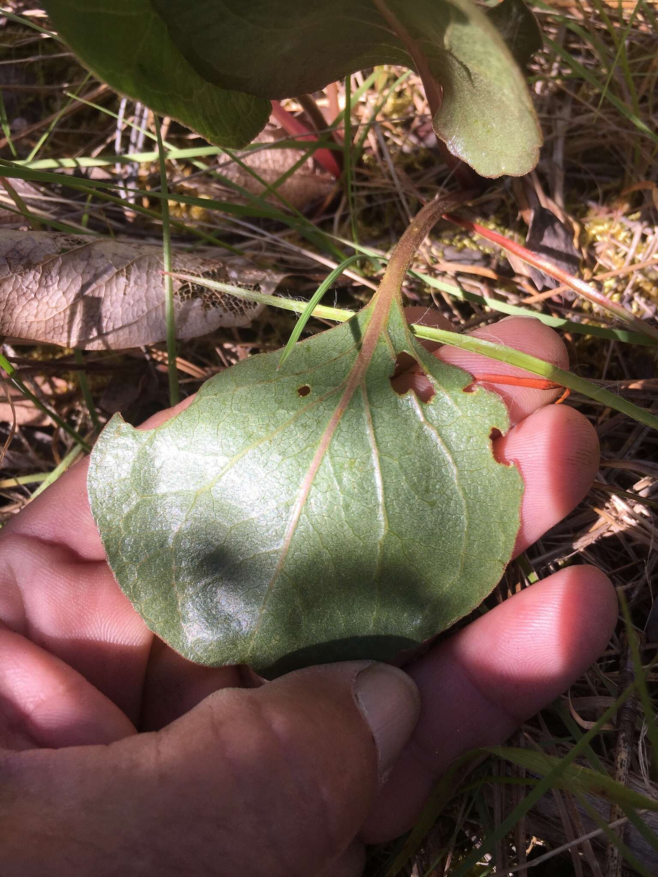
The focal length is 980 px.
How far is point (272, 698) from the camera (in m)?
0.16
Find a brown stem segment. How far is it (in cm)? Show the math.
Position in the image: (411, 246)
Edge pixels: (373, 317), (457, 192)
Size in the image = √((457 - 373)² + (317 - 192)²) = 151 px
True size ≈ 2.9 cm
Depth = focal length × true size / size in the image = 980 × 2.9 / 151 = 18.8 cm
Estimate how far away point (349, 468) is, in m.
0.17
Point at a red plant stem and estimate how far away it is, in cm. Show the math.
Position in the image: (524, 383)
Edge pixels: (477, 375), (570, 391)
Size in the image = √((570 - 477)² + (391 - 375)²) = 94 px
True size ≈ 1.8 cm
Depth = focal length × true size / size in the image = 980 × 1.8 / 94 = 18.8 cm
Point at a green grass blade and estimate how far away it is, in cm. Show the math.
Position in the image: (317, 302)
Edge pixels: (279, 368), (357, 254)
Size in the image = √((357 - 279)² + (368 - 254)²) = 138 px
True size ≈ 2.5 cm
Depth = focal length × true size / size in the image = 980 × 2.5 / 138 = 17.8 cm
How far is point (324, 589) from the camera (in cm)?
17.3
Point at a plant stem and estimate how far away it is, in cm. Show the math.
Position in the image: (167, 281)
Edge pixels: (156, 117), (174, 404)
Size in the image = √((174 - 156)² + (404 - 117)²) = 288 px
True size ≈ 5.8 cm
Depth = focal length × true size / size in the image = 980 × 5.8 / 288 = 19.7 cm
